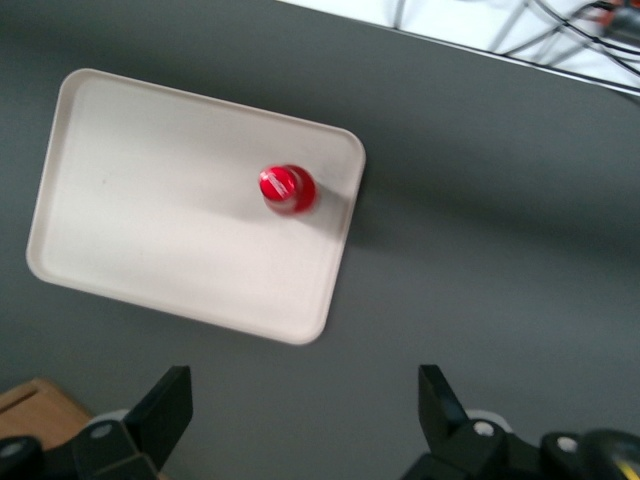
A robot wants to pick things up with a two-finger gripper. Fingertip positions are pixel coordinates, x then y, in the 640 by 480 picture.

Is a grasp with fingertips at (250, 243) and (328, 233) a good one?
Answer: No

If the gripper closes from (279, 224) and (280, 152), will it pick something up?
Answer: Yes

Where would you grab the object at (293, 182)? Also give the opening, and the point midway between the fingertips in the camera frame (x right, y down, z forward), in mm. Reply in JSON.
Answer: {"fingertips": [[244, 190], [323, 181]], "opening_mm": 65, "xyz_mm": [-34, -45, 319]}

